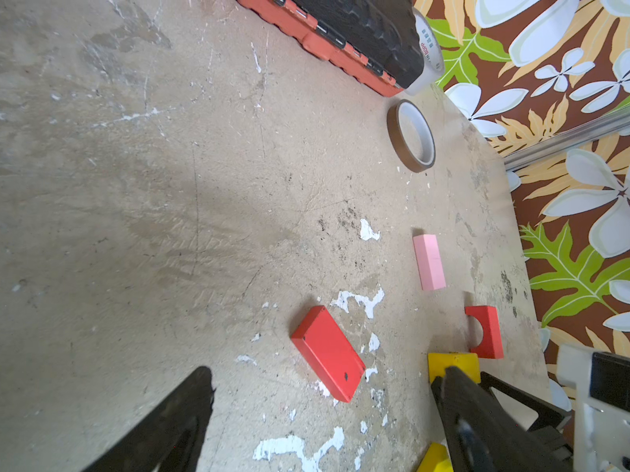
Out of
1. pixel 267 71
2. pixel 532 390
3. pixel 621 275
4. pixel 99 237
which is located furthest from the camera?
pixel 621 275

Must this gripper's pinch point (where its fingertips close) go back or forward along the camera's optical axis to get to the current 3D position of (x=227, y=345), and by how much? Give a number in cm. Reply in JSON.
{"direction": "forward", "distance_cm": 6.7}

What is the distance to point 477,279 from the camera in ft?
1.334

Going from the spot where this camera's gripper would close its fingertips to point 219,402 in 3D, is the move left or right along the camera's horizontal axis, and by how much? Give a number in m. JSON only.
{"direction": "left", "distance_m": 0.057}

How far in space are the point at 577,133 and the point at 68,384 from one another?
0.932 m

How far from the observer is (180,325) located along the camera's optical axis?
0.149 m

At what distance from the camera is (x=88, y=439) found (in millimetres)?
120

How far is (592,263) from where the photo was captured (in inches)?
21.86

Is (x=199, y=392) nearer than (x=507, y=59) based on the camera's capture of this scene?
Yes

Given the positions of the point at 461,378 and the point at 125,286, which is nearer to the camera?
the point at 461,378

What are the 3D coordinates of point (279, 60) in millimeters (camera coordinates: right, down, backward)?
(-32, -149, -241)

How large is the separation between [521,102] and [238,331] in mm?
709

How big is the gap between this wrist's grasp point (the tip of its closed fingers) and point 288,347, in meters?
0.096

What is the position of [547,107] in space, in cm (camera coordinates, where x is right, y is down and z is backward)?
(51.6, -26.7, -56.0)

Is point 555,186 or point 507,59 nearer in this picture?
point 507,59

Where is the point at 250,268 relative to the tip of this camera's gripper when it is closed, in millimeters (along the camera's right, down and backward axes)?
(-47, -29, -86)

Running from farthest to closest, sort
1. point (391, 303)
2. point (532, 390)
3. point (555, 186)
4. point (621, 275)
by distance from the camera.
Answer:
1. point (555, 186)
2. point (621, 275)
3. point (532, 390)
4. point (391, 303)

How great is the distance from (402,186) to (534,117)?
1.696ft

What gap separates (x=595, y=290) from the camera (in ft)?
1.785

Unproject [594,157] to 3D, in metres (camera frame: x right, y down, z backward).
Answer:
(0.661, -0.173, -0.591)

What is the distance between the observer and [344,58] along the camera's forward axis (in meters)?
0.273

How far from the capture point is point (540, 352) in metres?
0.520

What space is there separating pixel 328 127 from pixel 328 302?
0.159 m

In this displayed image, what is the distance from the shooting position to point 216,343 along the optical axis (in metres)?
0.158

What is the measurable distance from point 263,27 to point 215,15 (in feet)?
0.144

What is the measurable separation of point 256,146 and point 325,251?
96 mm

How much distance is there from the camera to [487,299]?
411 millimetres
